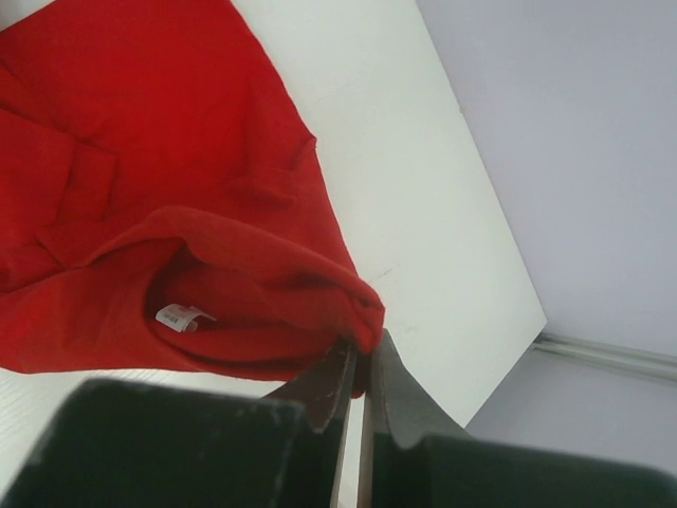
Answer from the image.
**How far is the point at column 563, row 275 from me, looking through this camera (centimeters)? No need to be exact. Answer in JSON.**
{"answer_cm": 62}

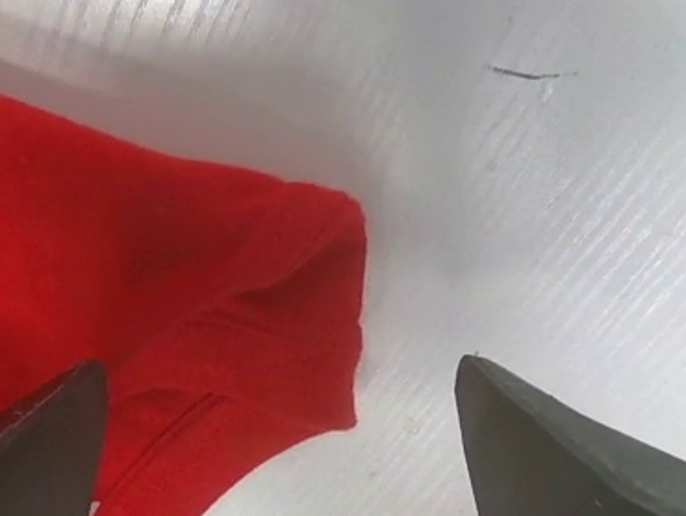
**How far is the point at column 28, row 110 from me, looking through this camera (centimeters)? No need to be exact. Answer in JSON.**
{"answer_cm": 13}

